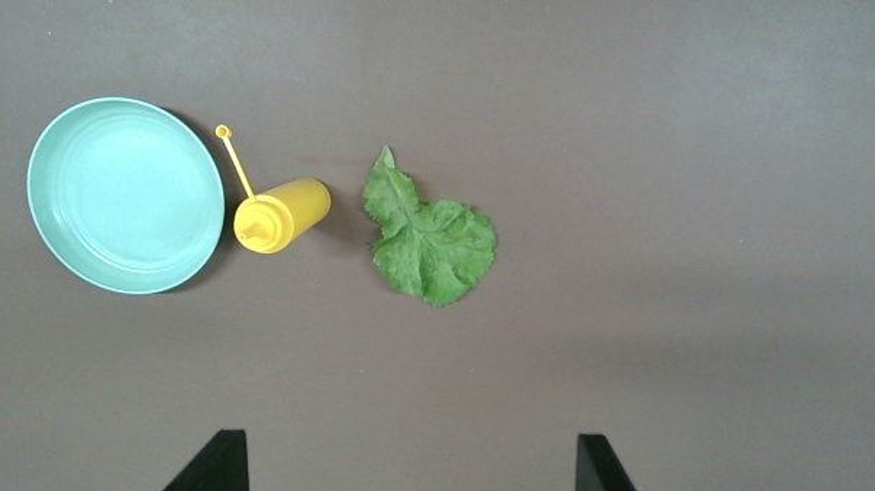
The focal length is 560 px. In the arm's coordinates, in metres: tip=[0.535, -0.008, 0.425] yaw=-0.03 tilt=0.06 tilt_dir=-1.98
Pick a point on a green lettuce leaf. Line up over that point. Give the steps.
Green lettuce leaf: pixel (436, 248)
Spot straight below the gripper: (449, 230)
Gap right in the image: about -0.013 m
Gap up in the image: about -0.018 m
Image right, in the arm's axes = (cos(yaw), sin(yaw)) = (cos(-0.03), sin(-0.03)) = (1.000, -0.030)
Image up, in the arm's axes = (-sin(yaw), cos(yaw)) = (0.030, 1.000)
Move = gap right * image right + gap up * image up = -0.013 * (1.000, -0.030) + (-0.018) * (0.030, 1.000) = (-0.014, -0.018) m
Target = tip + move = (0.535, -0.008) + (-0.014, -0.018) = (0.521, -0.026) m
Length of the move = sqrt((-0.014)^2 + (-0.018)^2) = 0.023 m
Lined up before moving (within 0.02 m)? 0.023 >= 0.02, so no
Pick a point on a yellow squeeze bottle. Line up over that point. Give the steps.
Yellow squeeze bottle: pixel (271, 217)
Spot straight below the gripper: (449, 230)
Gap right in the image: about -0.133 m
Gap up in the image: about 0.032 m
Image right, in the arm's axes = (cos(yaw), sin(yaw)) = (cos(-0.03), sin(-0.03)) = (1.000, -0.030)
Image up, in the arm's axes = (-sin(yaw), cos(yaw)) = (0.030, 1.000)
Move = gap right * image right + gap up * image up = -0.133 * (1.000, -0.030) + 0.032 * (0.030, 1.000) = (-0.132, 0.036) m
Target = tip + move = (0.535, -0.008) + (-0.132, 0.036) = (0.403, 0.028) m
Length of the move = sqrt((-0.132)^2 + 0.036^2) = 0.137 m
Lined up before moving (within 0.02 m)? 0.137 >= 0.02, so no
